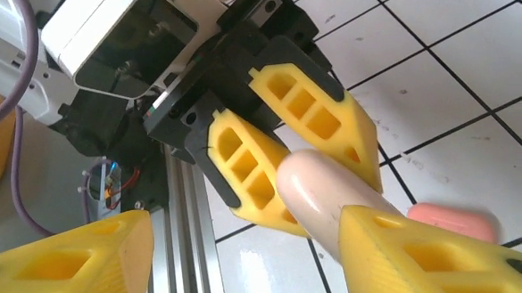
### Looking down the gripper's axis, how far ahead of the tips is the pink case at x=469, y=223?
About 4.9 in, forward only.

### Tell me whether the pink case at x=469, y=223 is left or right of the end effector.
Should be right.

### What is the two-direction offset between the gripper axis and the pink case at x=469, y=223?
Go 6.8 in right and 5.2 in down.

